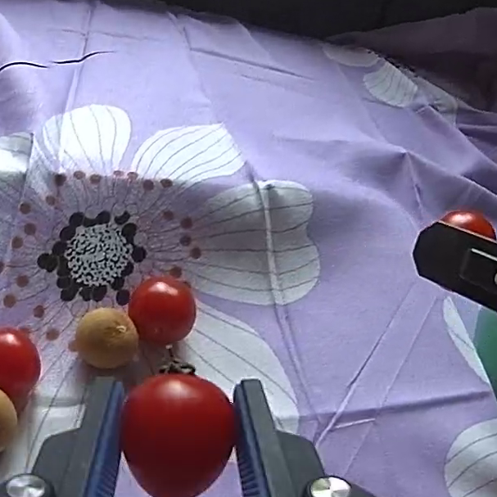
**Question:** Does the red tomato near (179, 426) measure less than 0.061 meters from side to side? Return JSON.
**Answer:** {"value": true}

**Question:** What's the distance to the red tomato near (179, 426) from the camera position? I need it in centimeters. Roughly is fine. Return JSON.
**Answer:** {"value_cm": 10}

